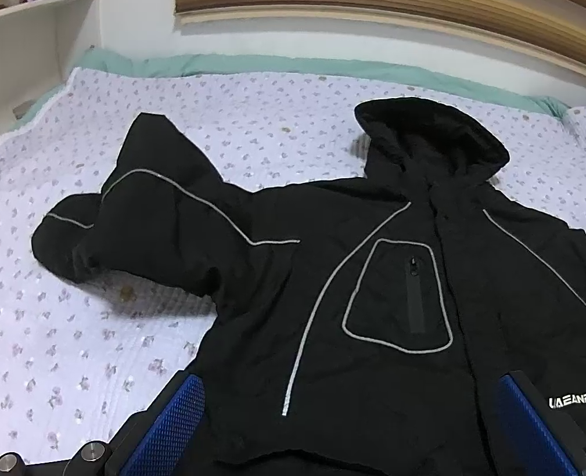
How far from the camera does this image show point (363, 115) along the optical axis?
1.911 ft

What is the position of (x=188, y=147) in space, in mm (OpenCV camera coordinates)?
(-123, -105, 398)

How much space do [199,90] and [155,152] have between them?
1.989 ft

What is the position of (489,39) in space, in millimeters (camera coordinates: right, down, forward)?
(524, -588, 799)

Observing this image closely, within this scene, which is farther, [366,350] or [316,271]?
[316,271]

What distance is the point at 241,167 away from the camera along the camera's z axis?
593 millimetres

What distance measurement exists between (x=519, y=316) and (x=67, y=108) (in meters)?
1.10

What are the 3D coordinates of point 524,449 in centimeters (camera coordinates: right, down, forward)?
(6.1, 5.8, 7.0)

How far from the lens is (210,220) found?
34.3 centimetres

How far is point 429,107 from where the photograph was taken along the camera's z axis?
571 millimetres

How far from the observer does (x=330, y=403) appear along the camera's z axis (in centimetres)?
25.0

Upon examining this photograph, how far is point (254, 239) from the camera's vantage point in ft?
1.35

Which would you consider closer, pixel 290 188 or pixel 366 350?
pixel 366 350

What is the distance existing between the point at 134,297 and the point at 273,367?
0.19 meters

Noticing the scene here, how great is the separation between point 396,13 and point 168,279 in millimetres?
910

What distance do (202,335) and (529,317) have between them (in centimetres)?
34.1

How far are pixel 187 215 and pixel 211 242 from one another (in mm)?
38

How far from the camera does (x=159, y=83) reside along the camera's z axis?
2.937 ft

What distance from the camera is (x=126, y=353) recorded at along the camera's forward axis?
0.30m

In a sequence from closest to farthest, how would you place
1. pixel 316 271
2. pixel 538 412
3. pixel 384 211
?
pixel 538 412 → pixel 316 271 → pixel 384 211

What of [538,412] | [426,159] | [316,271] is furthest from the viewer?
[426,159]

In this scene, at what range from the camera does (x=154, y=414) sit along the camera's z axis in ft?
0.28
